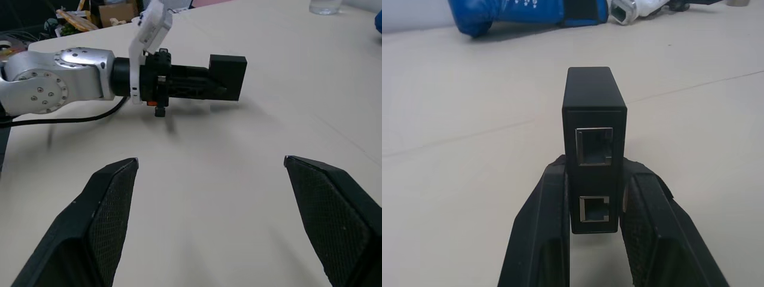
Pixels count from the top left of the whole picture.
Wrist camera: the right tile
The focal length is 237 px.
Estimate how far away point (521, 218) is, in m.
0.065
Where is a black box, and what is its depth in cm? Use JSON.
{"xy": [594, 119], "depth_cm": 7.4}
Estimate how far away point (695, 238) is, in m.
0.060
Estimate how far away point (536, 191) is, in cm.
7.1
